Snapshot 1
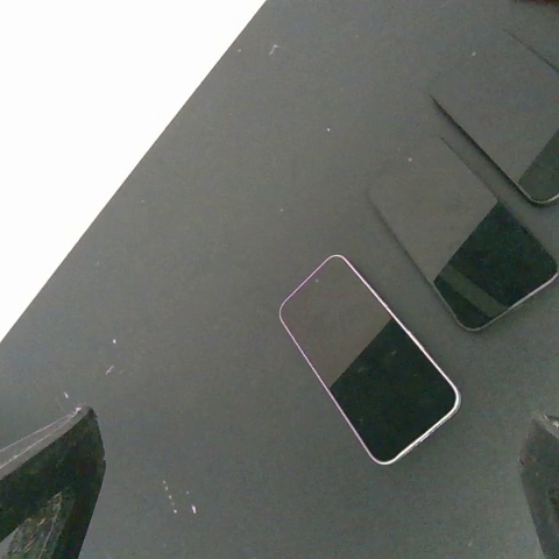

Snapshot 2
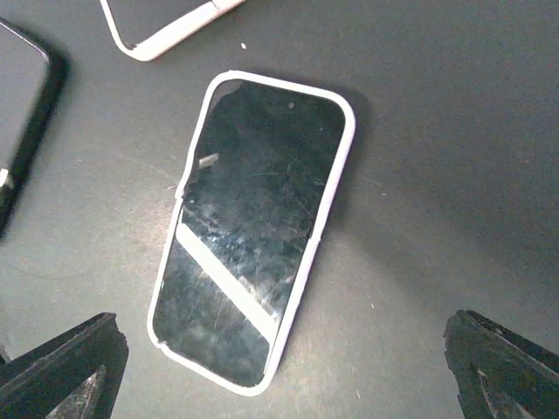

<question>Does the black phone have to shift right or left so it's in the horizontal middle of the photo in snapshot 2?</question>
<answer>right</answer>
